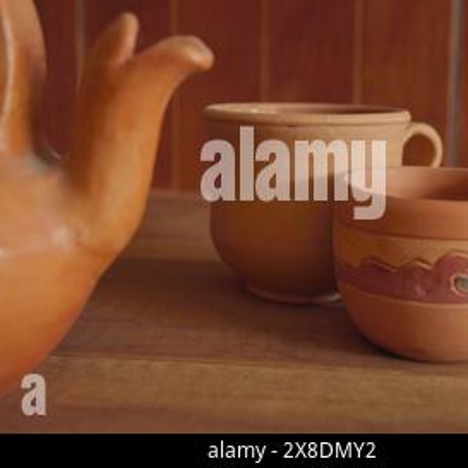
| closer: the teapot spout seen at (122, 127) or the plain clay mug seen at (299, 225) | The teapot spout |
| depth to the mug rim seen at (453, 210) | 47.4 cm |
| camera-nearest of the spot at pixel (223, 348) and the spot at pixel (138, 132) | The spot at pixel (138, 132) |
